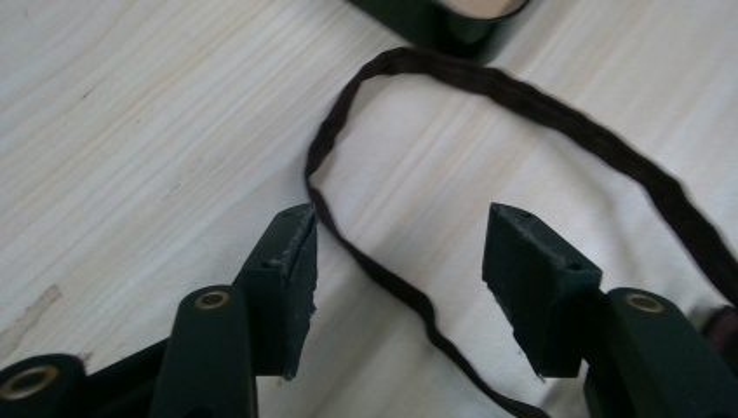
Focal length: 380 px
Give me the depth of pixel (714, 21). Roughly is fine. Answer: 17cm.
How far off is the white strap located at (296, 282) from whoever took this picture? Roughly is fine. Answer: White strap not visible.
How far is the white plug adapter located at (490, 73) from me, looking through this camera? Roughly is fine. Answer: Not found.
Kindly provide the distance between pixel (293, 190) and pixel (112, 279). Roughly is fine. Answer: 7cm.
